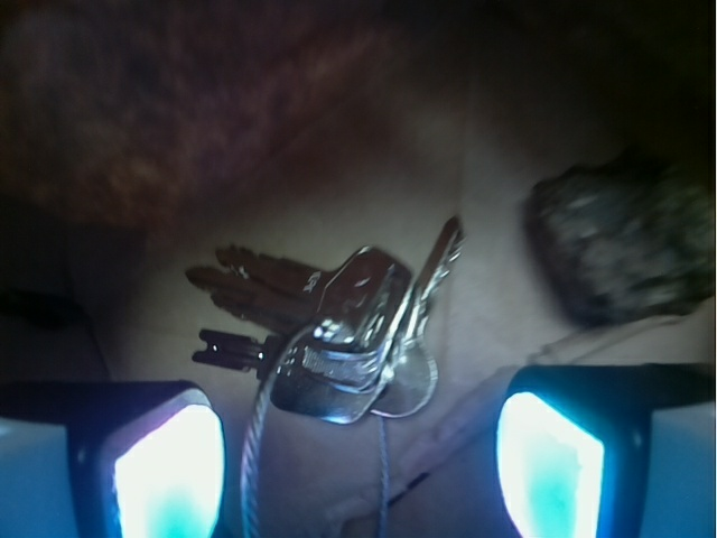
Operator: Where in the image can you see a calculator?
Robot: No calculator in view.
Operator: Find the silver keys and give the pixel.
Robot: (341, 330)
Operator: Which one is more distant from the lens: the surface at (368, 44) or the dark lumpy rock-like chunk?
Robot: The surface at (368, 44).
